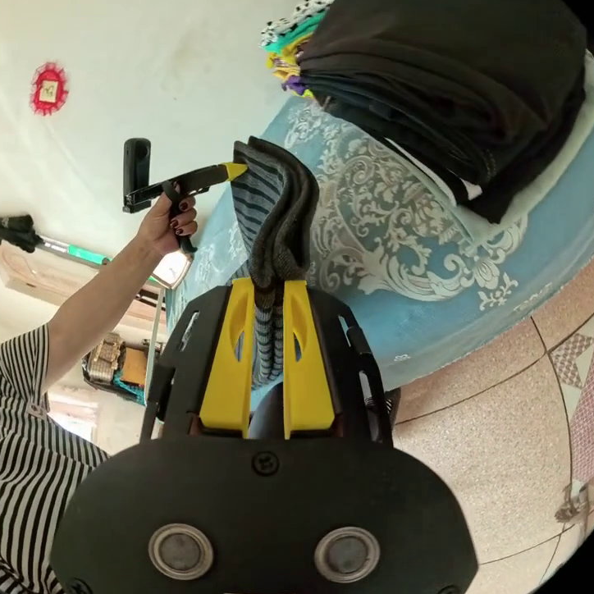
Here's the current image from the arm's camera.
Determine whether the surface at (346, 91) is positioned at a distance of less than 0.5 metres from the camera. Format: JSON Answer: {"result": true}
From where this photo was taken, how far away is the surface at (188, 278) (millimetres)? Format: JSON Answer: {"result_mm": 1314}
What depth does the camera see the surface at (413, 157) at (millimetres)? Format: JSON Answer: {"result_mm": 252}
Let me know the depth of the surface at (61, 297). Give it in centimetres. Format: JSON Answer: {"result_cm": 168.7}
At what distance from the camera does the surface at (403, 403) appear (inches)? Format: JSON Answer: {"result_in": 34.1}
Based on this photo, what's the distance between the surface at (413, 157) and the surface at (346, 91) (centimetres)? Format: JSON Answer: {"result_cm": 15.0}
